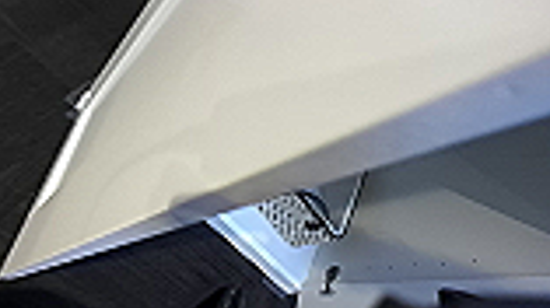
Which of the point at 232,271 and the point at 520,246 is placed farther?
the point at 232,271

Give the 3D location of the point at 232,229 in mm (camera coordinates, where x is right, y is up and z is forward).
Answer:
(-116, -209, 869)

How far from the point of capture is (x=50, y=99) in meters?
0.707

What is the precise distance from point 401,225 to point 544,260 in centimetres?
33.1

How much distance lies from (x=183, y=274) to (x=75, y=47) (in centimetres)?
62.7

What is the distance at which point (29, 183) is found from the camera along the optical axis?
2.079 ft

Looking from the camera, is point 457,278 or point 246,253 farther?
point 246,253

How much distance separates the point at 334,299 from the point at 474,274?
355 mm

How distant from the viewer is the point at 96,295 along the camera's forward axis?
65.5cm

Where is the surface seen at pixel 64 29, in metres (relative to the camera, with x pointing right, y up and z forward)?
(-0.510, 0.302, 0.775)

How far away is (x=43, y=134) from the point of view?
678 millimetres

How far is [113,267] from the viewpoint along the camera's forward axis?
0.694 metres

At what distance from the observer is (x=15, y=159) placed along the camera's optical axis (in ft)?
2.068

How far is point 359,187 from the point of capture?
3.459 ft

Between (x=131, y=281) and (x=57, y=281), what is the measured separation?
0.469 feet

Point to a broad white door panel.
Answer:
[278,103]

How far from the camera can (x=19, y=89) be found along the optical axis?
26.40 inches
